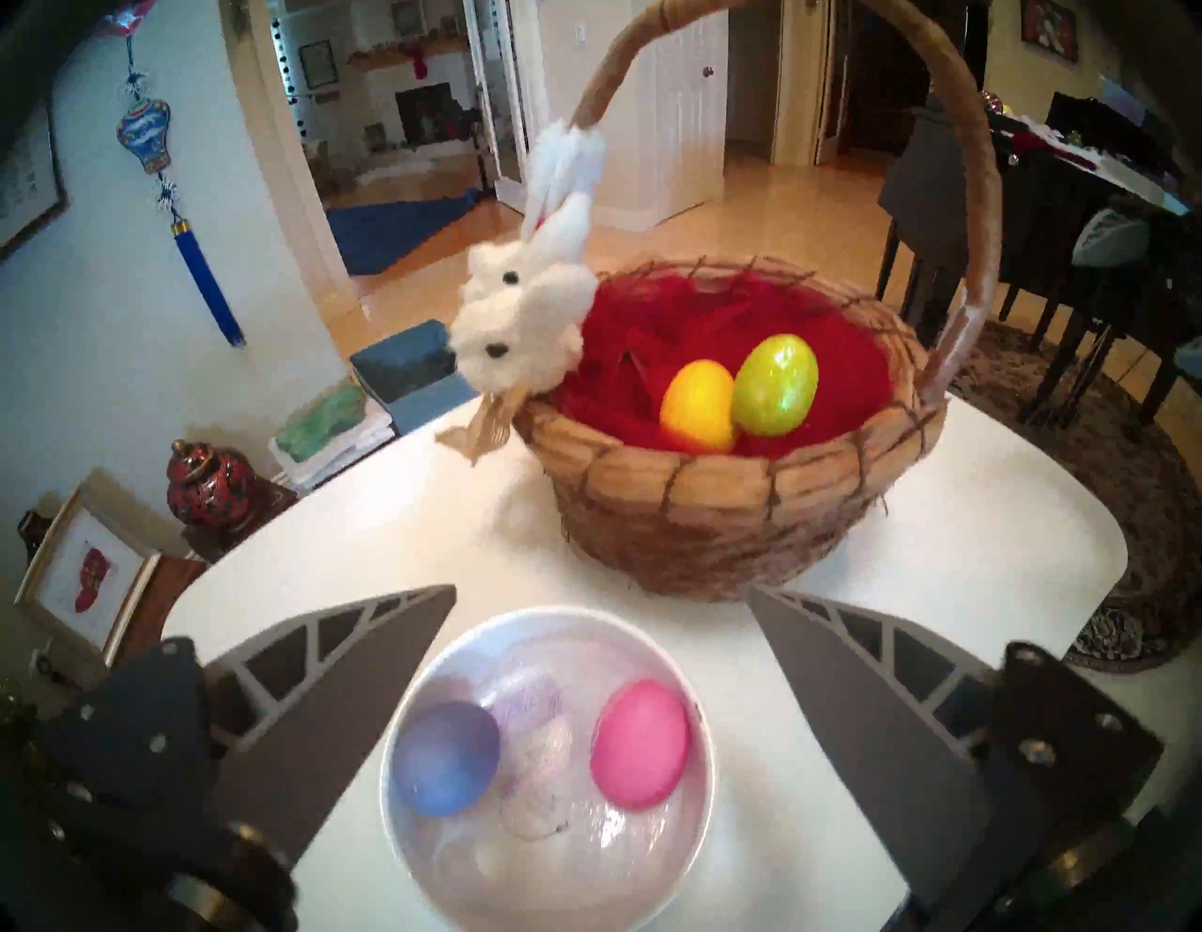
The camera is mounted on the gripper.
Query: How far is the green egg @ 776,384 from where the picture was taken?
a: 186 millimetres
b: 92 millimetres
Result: a
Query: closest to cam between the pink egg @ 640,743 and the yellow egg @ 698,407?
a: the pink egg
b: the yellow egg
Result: a
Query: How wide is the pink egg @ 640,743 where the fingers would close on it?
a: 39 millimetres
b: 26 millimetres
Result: a
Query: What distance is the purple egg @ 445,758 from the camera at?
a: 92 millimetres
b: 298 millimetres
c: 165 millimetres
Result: c
